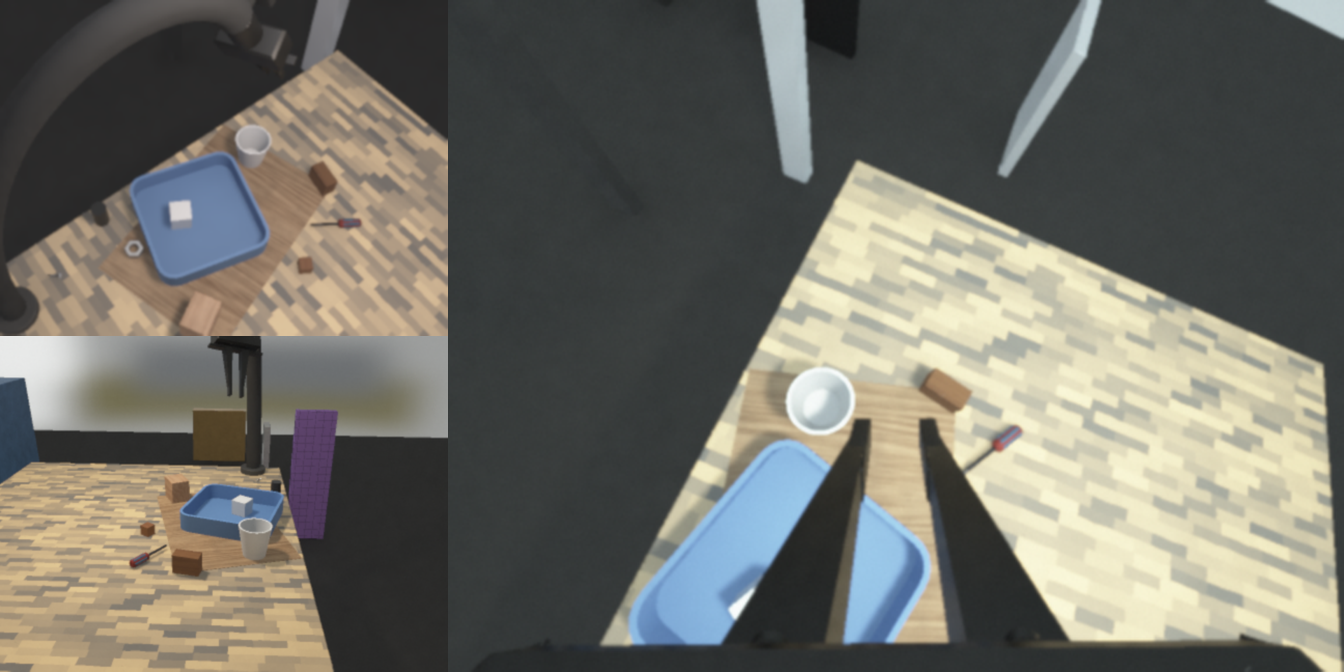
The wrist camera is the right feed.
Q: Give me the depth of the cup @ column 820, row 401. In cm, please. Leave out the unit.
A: 49.9
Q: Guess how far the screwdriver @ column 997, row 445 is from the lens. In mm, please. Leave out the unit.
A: 510
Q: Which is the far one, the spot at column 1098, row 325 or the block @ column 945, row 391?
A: spot at column 1098, row 325
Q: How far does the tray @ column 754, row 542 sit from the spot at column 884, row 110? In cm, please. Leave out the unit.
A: 201.6
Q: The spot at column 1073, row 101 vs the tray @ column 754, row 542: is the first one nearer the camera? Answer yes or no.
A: no
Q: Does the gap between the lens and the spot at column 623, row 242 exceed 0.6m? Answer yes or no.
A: yes
